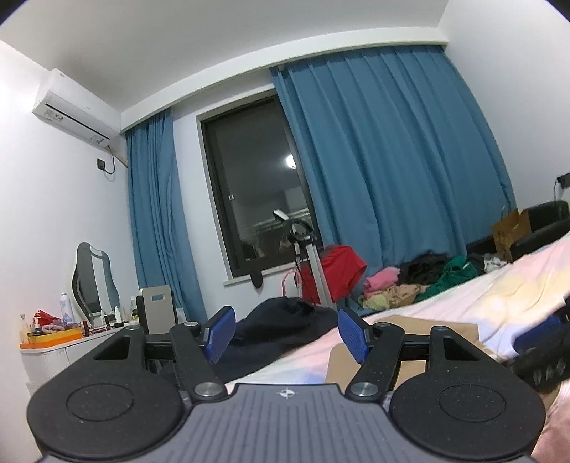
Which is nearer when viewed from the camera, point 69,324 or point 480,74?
point 69,324

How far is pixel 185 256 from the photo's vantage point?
6.682 feet

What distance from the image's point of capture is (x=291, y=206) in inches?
83.63

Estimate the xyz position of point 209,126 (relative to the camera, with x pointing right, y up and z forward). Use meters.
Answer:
(-0.716, 1.122, 2.246)

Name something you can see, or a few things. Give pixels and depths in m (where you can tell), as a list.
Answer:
- cardboard box (509,232): 1.351 m
- stand (319,275): 1.320 m
- dresser (71,345): 0.795 m
- tan garment (420,329)

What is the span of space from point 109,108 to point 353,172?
83.31 inches

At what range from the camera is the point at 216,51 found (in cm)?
169.6

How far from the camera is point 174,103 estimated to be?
194.0 cm

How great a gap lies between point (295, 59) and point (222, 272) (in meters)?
1.849

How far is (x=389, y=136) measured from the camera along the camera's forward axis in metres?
1.771

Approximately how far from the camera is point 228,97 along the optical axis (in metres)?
2.104

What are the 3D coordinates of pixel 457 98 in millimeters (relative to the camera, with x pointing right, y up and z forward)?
(1446, 1264, 1673)

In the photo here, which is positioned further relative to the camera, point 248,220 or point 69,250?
point 248,220

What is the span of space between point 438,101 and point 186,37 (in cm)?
204.5

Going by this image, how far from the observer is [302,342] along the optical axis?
660 mm

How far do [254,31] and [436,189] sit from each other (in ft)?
6.139

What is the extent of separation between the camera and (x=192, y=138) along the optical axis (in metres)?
2.166

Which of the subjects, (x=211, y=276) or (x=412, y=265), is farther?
(x=211, y=276)
